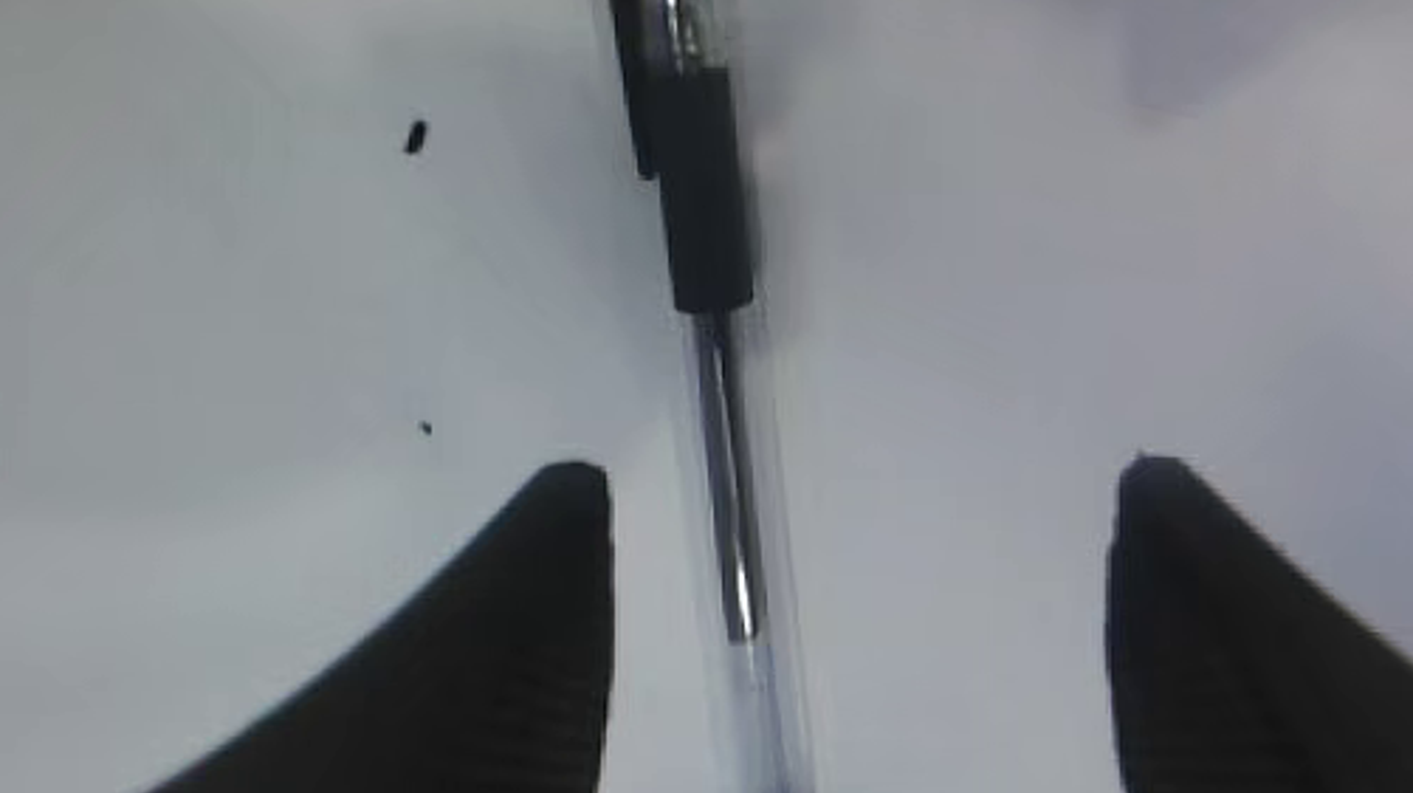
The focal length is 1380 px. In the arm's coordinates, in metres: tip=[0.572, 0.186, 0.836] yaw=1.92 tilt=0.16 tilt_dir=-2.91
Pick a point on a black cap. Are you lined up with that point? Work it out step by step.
Black cap: pixel (689, 269)
Going straight down, the gripper lands at: (850, 348)
Offset right in the image ≈ -0.020 m
Offset up in the image ≈ 0.013 m
Image right, in the arm's axes = (cos(yaw), sin(yaw)) = (cos(1.92), sin(1.92)) = (-0.342, 0.940)
Image up, in the arm's axes = (-sin(yaw), cos(yaw)) = (-0.940, -0.342)
Move = offset right · image right + offset up · image up = -0.020 · (-0.342, 0.940) + 0.013 · (-0.940, -0.342) = (-0.005, -0.023) m
Target = tip + move = (0.572, 0.186) + (-0.005, -0.023) = (0.567, 0.163) m
Distance to move = √((-0.005)² + (-0.023)²) = 0.024 m
Lined up (within 0.02 m)? 0.024 ≥ 0.02, so no
